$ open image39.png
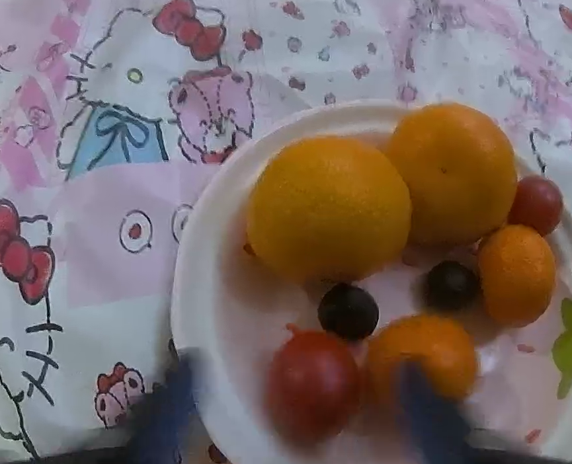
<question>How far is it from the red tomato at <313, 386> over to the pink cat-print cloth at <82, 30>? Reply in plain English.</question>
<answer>distance from the red tomato at <313, 386> to the pink cat-print cloth at <82, 30> is roughly 24.3 centimeters</answer>
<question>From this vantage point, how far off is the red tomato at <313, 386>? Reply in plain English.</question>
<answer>Looking through the camera, the red tomato at <313, 386> is about 12.5 centimeters away.</answer>
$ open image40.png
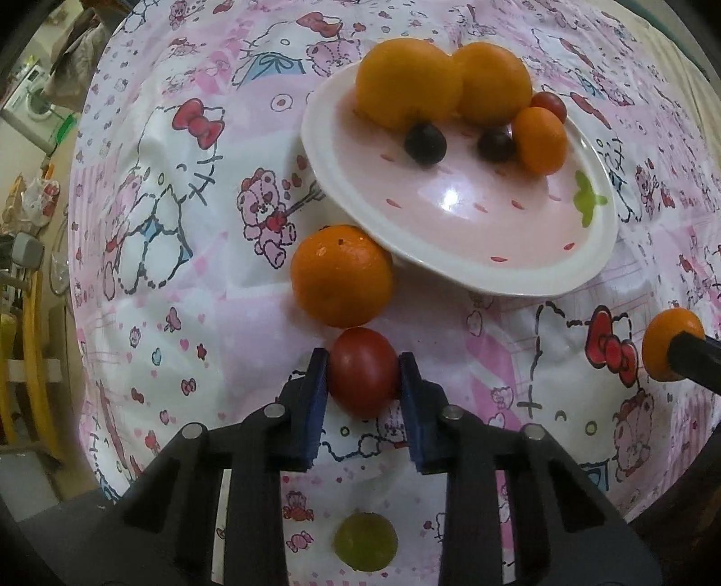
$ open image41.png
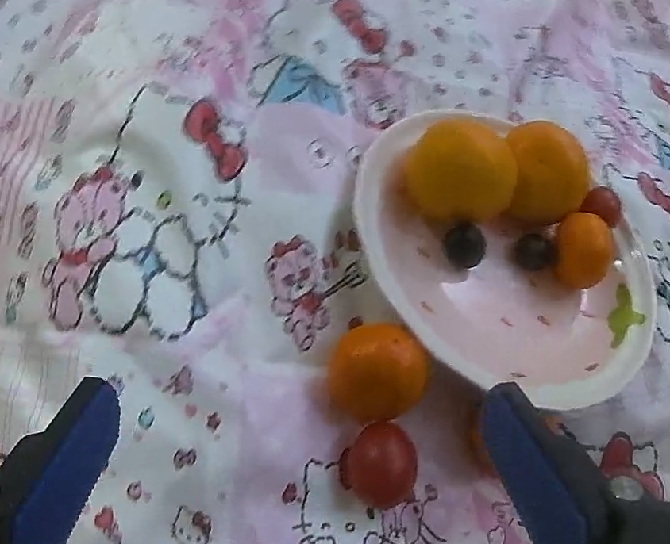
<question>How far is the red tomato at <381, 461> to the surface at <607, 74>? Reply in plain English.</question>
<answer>The surface at <607, 74> lies at a distance from the red tomato at <381, 461> of about 39.9 centimeters.</answer>
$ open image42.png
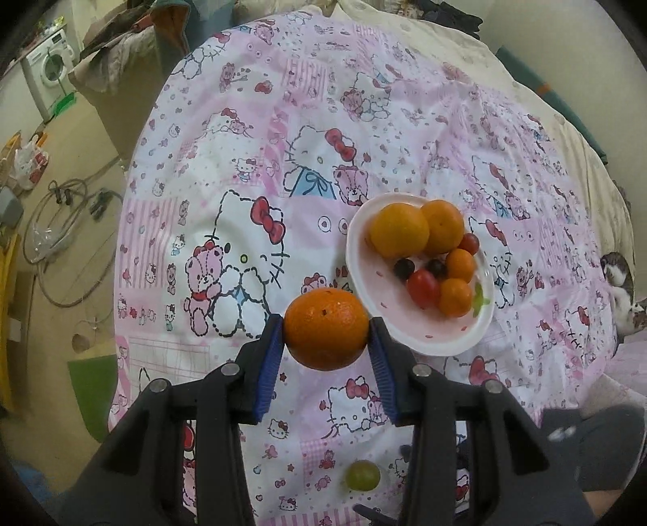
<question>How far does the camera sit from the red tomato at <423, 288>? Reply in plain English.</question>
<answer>Relative to the camera, the red tomato at <423, 288> sits at a depth of 23.7 centimeters.</answer>
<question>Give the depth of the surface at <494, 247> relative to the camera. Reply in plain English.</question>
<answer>The camera's distance to the surface at <494, 247> comes out to 29.5 centimeters.</answer>
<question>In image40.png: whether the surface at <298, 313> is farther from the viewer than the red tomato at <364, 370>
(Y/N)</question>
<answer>Y</answer>
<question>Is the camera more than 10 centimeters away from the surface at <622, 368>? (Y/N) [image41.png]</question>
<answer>Y</answer>
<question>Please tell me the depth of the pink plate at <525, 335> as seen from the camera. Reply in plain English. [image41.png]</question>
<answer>The camera sees the pink plate at <525, 335> at a depth of 25.3 centimeters.</answer>
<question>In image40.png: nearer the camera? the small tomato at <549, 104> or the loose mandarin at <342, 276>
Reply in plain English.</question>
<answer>Of the small tomato at <549, 104> and the loose mandarin at <342, 276>, the camera is closer to the loose mandarin.</answer>
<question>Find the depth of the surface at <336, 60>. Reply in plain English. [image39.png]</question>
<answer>By my estimate, the surface at <336, 60> is 20.7 centimeters from the camera.</answer>
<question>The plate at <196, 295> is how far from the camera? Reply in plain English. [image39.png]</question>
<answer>By my estimate, the plate at <196, 295> is 14.5 centimeters from the camera.</answer>
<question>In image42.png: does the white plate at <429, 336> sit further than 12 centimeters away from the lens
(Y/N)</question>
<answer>Y</answer>
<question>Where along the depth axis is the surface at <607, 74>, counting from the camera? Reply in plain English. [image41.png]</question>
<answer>Along the camera's viewing axis, the surface at <607, 74> is 38.1 centimeters out.</answer>
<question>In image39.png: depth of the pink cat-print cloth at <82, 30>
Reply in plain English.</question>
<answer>Measured from the camera, the pink cat-print cloth at <82, 30> is 21.4 centimeters away.</answer>
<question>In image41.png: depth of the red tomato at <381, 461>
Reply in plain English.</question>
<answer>From where the picture was taken, the red tomato at <381, 461> is about 19.3 centimeters away.</answer>
